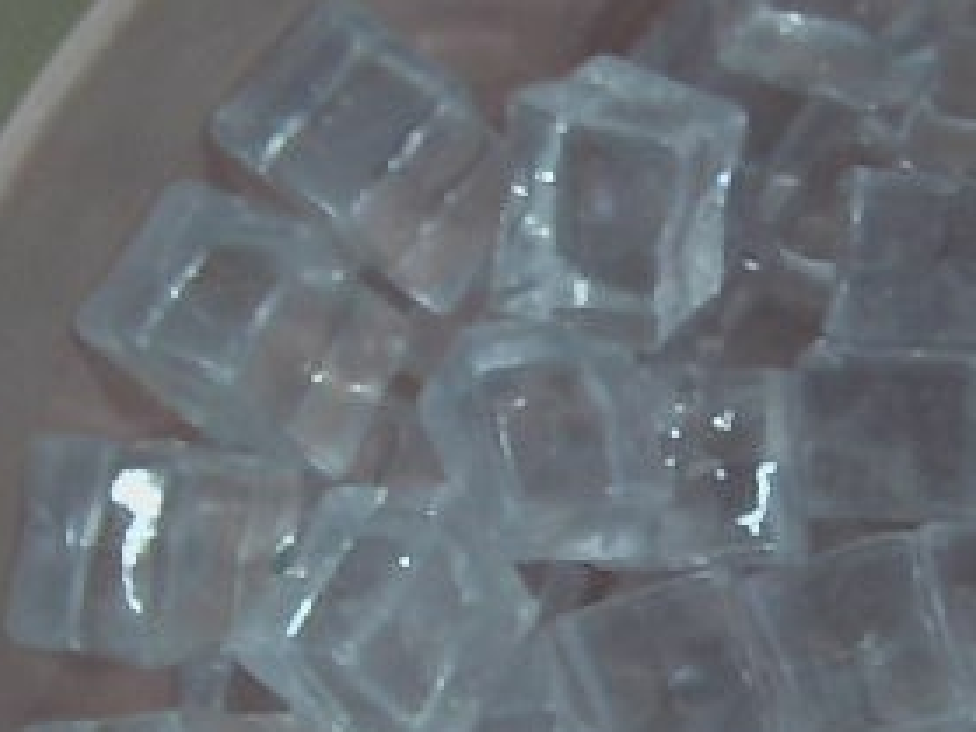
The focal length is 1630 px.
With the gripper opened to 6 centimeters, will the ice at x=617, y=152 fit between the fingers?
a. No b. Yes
b
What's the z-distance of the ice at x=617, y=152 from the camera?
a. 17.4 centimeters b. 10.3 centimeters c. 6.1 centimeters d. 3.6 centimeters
a
